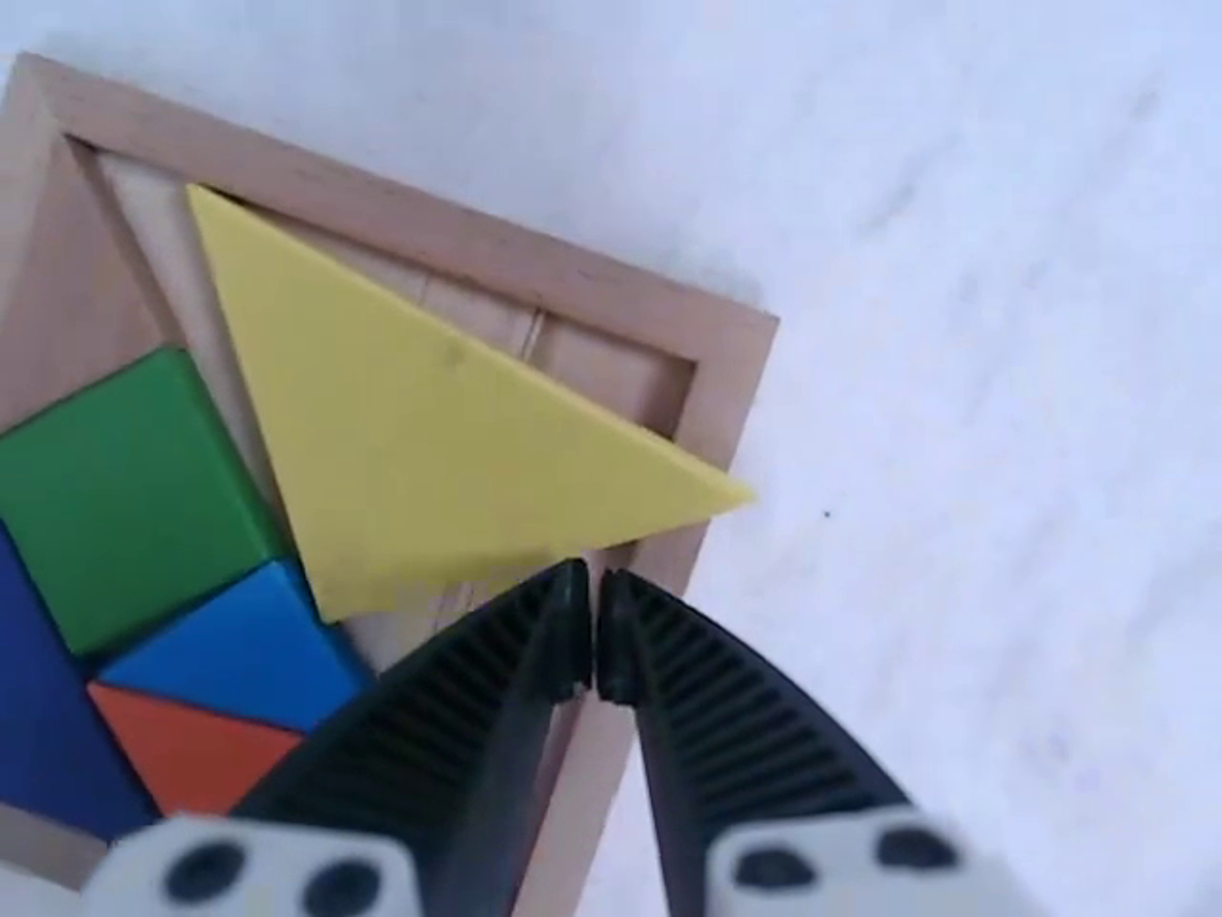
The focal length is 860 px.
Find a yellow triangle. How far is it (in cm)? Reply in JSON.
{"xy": [434, 459], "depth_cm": 12.9}
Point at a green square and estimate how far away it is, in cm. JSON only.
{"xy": [134, 511], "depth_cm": 13.2}
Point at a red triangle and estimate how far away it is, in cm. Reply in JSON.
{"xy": [197, 759], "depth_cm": 13.4}
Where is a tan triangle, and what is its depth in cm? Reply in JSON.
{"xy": [86, 310], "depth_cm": 13.2}
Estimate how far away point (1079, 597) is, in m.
0.14
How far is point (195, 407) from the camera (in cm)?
13.1
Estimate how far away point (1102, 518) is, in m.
0.14
